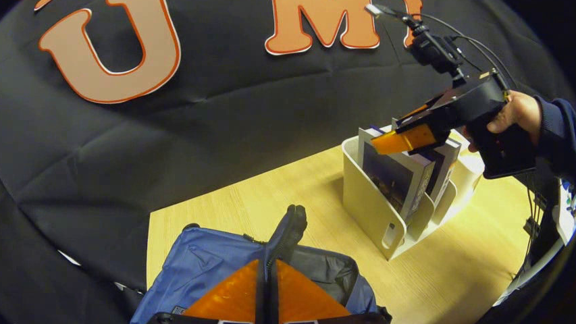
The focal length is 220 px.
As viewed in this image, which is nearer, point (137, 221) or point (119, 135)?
point (119, 135)

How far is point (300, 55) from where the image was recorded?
46.1 cm

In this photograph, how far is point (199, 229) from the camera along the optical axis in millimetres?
386

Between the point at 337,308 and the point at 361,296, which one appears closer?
the point at 337,308

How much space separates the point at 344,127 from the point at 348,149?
267 mm

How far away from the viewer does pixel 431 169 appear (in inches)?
11.13

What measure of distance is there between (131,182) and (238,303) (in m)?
0.594

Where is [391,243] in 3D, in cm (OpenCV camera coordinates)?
(20.8, 17.3, 35.5)

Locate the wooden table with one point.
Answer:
[436,277]

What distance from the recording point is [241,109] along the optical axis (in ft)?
1.665

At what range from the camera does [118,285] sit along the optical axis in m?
0.458

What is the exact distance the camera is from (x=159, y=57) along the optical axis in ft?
1.027

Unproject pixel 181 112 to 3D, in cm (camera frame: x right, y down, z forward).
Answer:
(-24.3, -13.5, 44.2)

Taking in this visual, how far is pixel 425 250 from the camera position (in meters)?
0.374

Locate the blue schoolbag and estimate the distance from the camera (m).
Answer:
(198, 266), 0.314 m

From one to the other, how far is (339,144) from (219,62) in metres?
0.509

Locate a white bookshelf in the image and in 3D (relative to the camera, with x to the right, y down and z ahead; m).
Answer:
(370,205), at (0.169, 0.097, 0.405)

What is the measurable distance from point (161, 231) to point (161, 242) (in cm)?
4.7

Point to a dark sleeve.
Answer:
(554, 125)

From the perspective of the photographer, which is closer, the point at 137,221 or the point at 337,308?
the point at 337,308

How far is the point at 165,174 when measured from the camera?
0.539 meters
